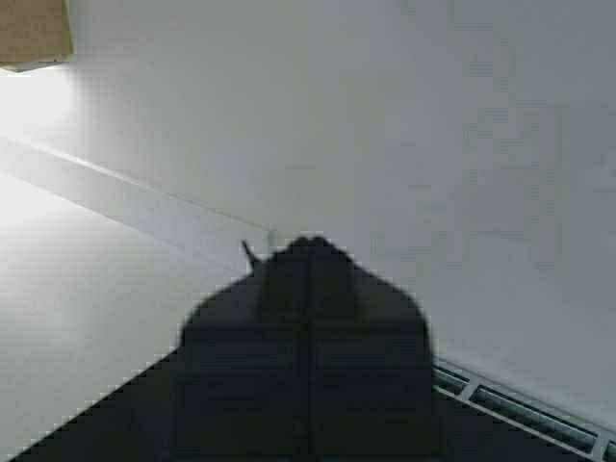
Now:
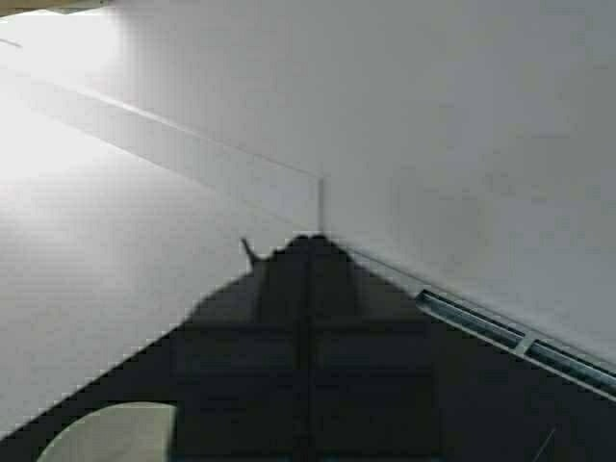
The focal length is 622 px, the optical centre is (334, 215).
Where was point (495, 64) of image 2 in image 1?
[434, 122]
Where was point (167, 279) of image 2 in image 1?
[117, 334]
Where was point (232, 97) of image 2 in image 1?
[185, 152]
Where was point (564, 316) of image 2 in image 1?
[509, 364]
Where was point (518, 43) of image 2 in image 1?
[455, 103]
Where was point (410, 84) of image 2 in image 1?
[356, 140]
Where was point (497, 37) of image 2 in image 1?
[435, 97]
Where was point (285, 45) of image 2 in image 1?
[236, 103]
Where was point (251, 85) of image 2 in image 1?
[204, 140]
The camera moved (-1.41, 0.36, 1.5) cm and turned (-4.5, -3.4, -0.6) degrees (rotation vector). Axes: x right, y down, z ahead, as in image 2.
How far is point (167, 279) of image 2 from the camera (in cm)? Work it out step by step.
Match in image 1: (117, 334)
Lens distortion: small
Without the rotation = (117, 334) rotated by (4.5, 3.4, 0.6) degrees = (159, 280)
Disparity in x = 159 - 167 = -8 px, too small to triangulate
Depth by eye ~ 76.6 cm
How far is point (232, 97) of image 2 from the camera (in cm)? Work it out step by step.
Match in image 1: (185, 152)
Lens distortion: small
Without the rotation = (185, 152) rotated by (4.5, 3.4, 0.6) degrees = (223, 102)
Disparity in x = 223 - 232 = -9 px, too small to triangulate
Depth by eye ~ 83.4 cm
